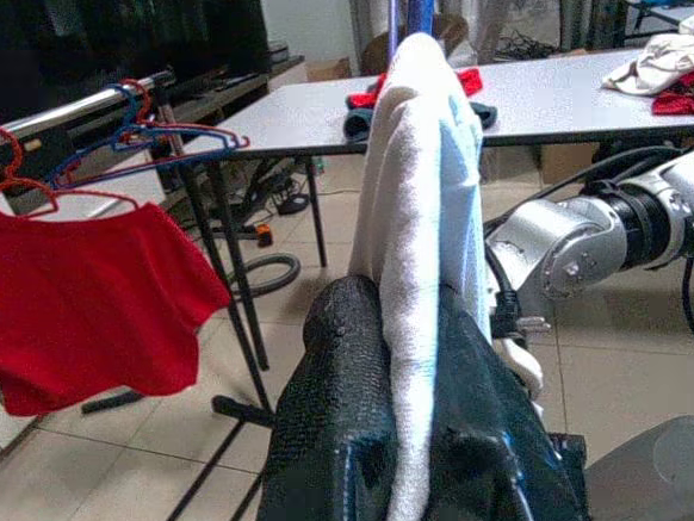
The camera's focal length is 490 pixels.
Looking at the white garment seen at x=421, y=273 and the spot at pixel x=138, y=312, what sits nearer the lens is the white garment seen at x=421, y=273.
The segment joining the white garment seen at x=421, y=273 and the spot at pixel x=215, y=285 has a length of 829 millimeters.
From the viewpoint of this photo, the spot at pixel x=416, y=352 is 65 millimeters away.
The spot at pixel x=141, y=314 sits 814 millimeters from the camera.
